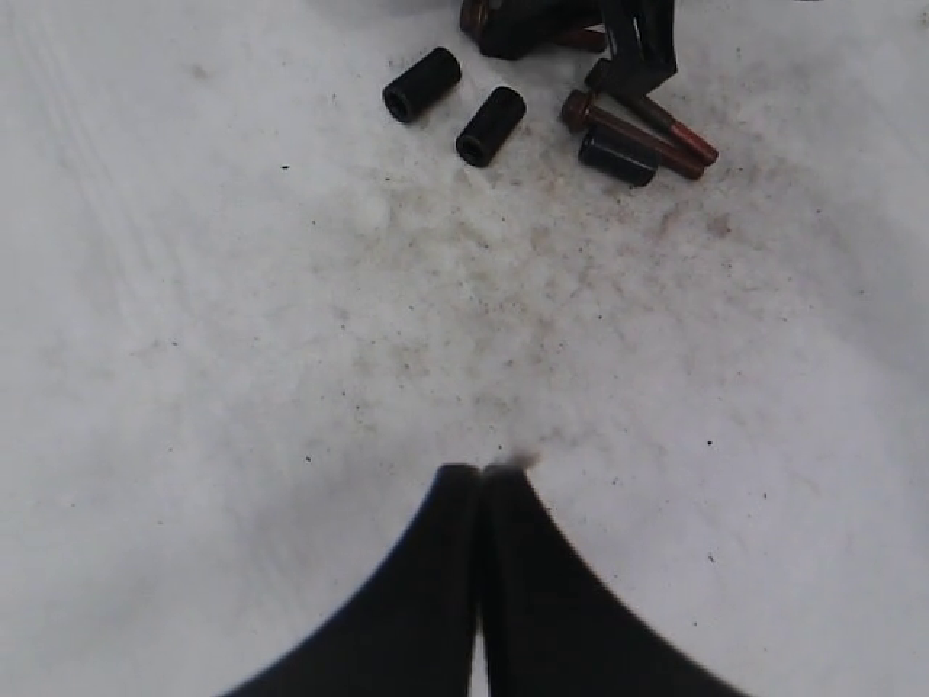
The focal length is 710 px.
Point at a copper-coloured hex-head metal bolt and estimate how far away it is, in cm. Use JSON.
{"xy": [578, 112], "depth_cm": 32.8}
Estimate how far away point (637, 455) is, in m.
0.295
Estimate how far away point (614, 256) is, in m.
0.324
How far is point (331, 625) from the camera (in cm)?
7.2
